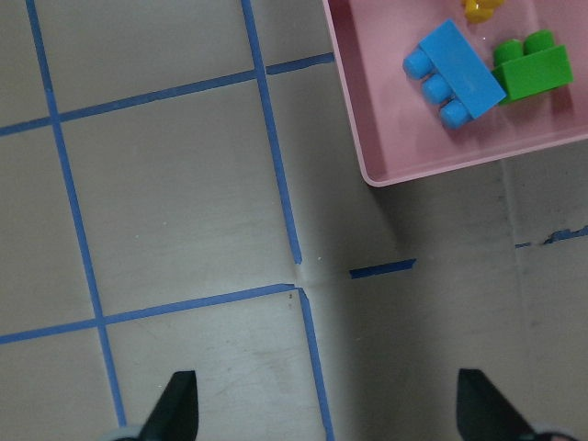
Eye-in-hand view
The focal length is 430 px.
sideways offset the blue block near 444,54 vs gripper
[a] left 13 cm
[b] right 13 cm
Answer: b
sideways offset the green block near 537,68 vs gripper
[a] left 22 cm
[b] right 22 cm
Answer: b
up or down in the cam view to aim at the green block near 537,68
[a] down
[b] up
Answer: b
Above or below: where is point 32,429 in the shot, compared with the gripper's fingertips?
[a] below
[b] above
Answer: a
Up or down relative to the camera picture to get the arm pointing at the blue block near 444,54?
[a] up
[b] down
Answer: a
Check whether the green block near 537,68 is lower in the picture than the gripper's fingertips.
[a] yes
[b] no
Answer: b
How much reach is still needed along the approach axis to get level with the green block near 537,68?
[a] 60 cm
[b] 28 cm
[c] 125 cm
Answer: b
